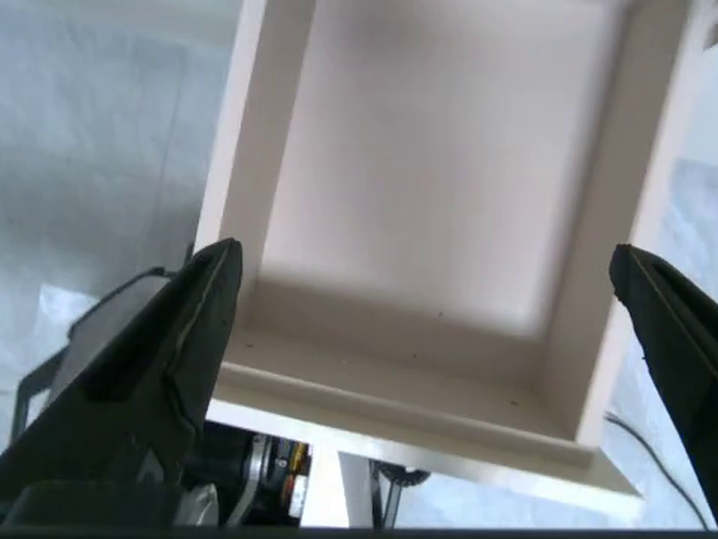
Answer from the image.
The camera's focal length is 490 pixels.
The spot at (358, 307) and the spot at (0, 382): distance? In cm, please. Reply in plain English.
Somewhere around 88.4 cm.

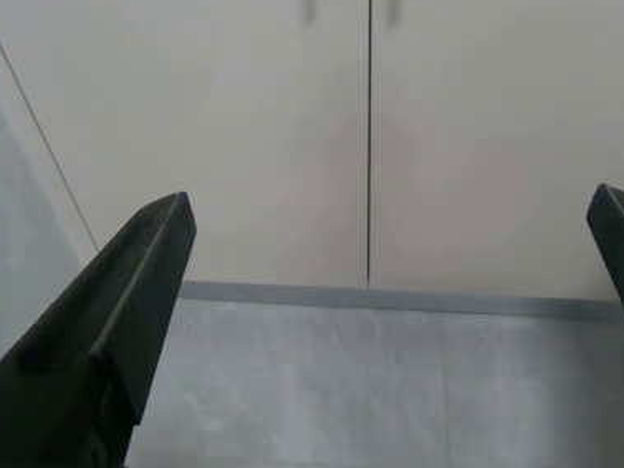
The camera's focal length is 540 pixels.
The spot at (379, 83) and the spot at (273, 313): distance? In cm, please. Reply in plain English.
Somewhere around 46.5 cm.

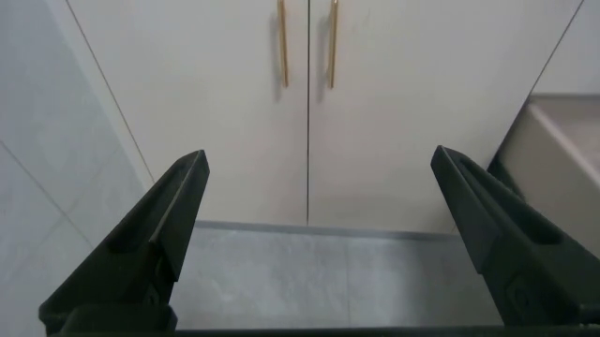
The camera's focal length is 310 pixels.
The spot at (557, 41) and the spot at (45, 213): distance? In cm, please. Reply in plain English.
Somewhere around 90.9 cm.

